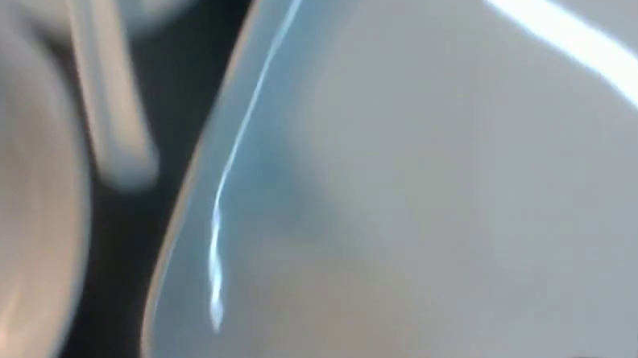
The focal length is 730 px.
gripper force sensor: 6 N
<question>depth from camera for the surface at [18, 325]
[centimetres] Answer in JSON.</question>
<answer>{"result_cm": 24.9}</answer>
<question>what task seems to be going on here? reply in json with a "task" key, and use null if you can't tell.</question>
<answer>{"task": null}</answer>
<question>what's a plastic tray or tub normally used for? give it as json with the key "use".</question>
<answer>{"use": "holding or carrying things"}</answer>
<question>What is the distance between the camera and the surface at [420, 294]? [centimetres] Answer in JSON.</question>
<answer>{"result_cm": 24.3}</answer>
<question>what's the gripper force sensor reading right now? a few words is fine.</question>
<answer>it reads 6 N</answer>
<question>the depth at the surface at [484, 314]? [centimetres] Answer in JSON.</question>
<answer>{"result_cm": 24.2}</answer>
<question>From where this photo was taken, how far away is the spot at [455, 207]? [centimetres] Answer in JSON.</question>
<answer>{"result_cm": 23.7}</answer>
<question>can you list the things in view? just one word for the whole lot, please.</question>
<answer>dishware-like</answer>
